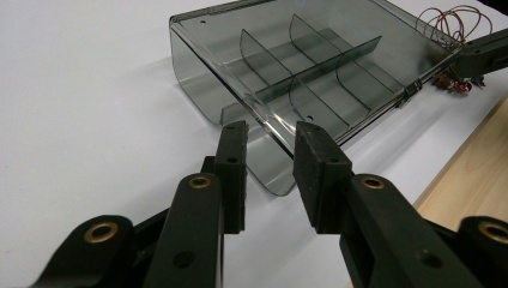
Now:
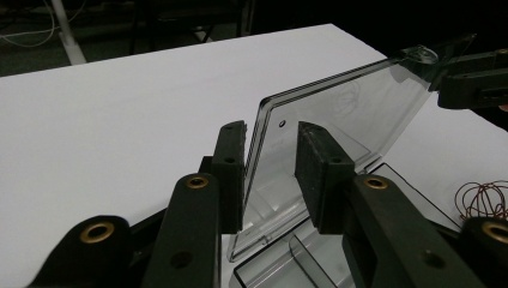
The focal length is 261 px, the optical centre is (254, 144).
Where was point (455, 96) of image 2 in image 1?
moved
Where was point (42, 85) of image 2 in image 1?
out of view
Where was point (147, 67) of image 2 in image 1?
out of view
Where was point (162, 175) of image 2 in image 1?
[110, 0]
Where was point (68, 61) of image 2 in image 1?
out of view
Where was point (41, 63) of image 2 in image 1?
out of view
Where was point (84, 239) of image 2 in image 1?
on the gripper
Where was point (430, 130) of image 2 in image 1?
out of view
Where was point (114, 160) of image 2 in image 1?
out of view
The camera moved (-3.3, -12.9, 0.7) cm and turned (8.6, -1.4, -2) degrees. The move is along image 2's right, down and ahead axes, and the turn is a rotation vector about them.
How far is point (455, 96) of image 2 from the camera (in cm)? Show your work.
Same point in image 1: it moved, so can't triangulate
Estimated depth ≈ 17.3 cm
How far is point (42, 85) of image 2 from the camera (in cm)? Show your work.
Same point in image 1: out of view, so can't triangulate
Estimated depth ≈ 29.6 cm
